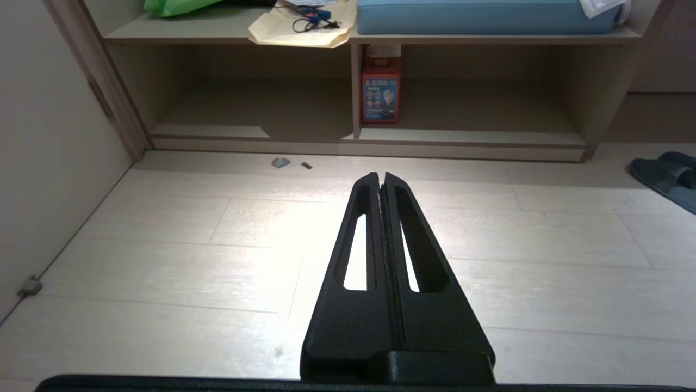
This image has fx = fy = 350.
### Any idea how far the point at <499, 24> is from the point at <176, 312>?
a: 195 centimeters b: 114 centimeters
b

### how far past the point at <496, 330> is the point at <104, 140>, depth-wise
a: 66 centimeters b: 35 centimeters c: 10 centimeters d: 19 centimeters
b

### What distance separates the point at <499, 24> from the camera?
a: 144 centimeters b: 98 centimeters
b

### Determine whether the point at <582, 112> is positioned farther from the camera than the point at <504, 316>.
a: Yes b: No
a

